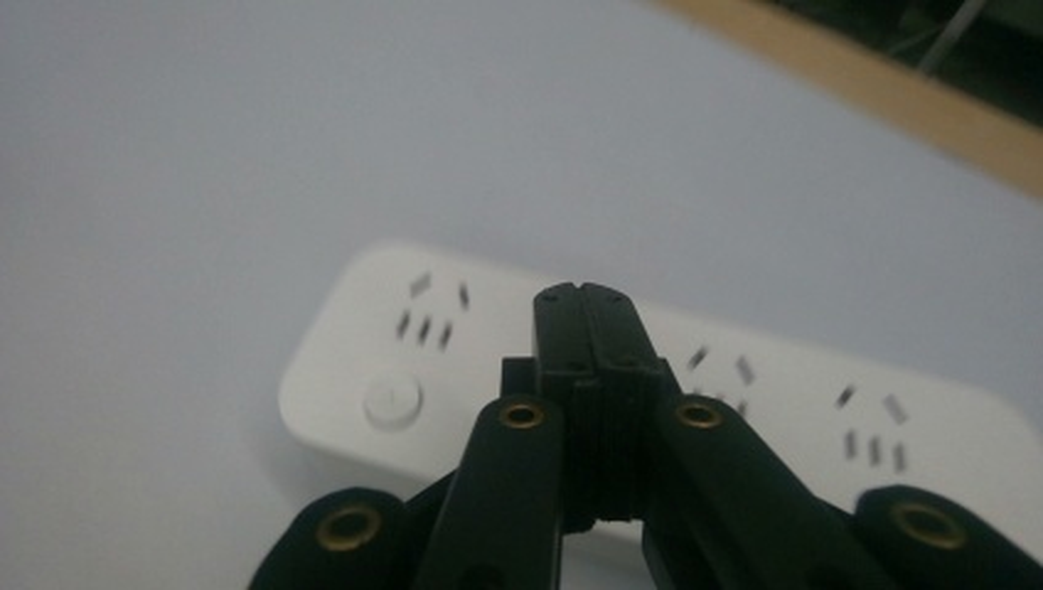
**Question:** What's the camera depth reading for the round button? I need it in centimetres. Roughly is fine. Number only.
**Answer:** 13

